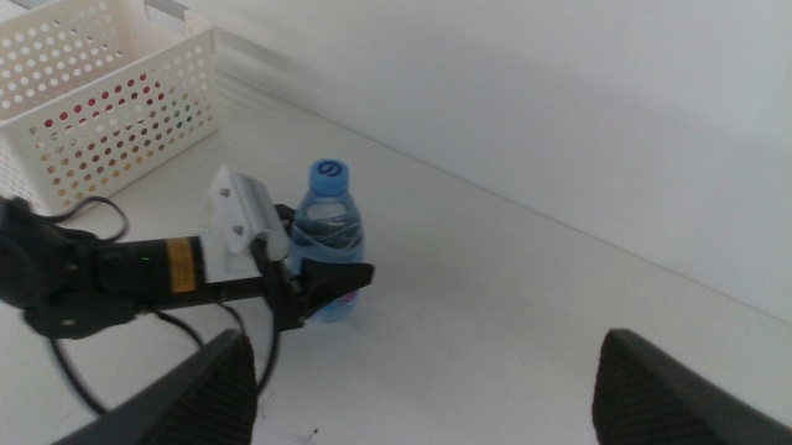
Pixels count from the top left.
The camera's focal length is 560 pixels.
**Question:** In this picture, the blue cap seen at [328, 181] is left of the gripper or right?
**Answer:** Left

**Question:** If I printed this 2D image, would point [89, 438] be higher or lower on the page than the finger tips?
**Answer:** Lower

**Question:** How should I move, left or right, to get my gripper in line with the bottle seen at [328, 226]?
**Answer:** Left

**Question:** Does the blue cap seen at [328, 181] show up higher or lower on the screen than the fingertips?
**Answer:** Higher

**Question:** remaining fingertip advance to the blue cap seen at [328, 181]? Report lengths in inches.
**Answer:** 12.5 in

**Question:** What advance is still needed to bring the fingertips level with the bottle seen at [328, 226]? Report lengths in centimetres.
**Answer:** 32.9 cm

